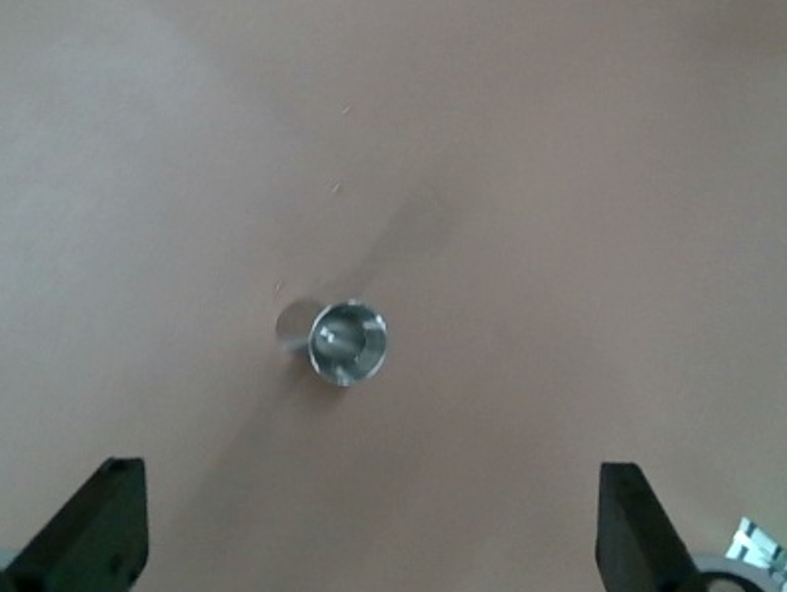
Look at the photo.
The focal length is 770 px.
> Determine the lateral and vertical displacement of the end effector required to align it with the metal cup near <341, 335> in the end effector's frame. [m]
0.040 meters to the left, 0.054 meters down
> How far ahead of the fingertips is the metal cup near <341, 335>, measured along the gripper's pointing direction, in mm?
~293 millimeters
